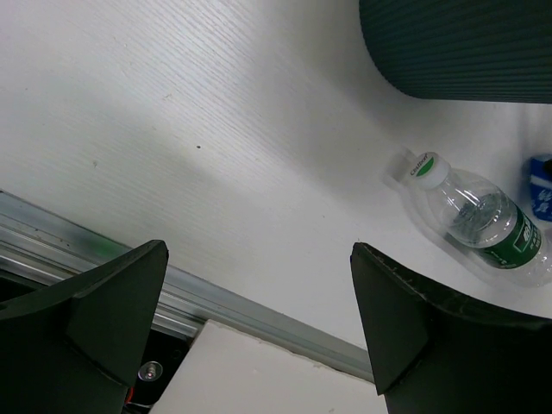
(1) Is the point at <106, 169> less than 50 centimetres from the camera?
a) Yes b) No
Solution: a
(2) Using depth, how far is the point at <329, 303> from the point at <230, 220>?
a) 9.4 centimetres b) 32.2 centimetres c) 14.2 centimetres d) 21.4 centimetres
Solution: c
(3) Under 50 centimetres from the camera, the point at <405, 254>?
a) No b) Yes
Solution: b
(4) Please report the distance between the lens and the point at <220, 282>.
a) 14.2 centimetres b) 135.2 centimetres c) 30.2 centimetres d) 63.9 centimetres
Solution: c
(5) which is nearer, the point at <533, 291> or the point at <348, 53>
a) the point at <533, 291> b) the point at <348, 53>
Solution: b
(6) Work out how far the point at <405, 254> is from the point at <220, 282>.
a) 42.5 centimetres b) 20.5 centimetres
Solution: b
